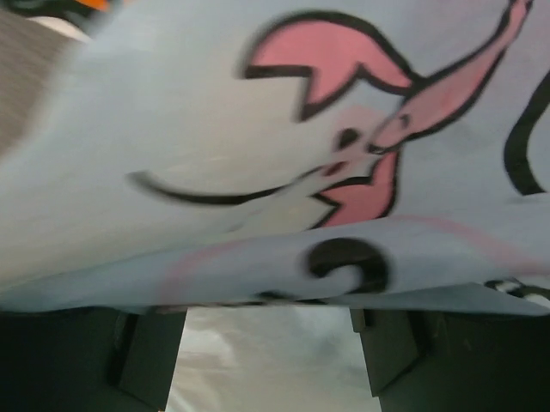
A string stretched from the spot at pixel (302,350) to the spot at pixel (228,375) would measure 6.8 centimeters.
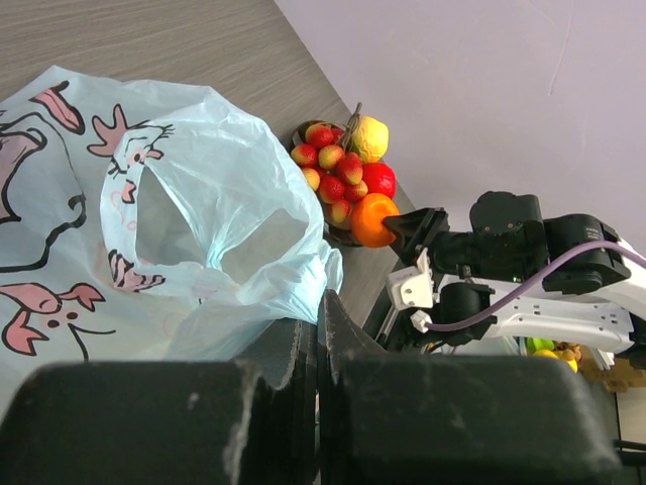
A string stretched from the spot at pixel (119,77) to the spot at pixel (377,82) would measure 48.6 centimeters.
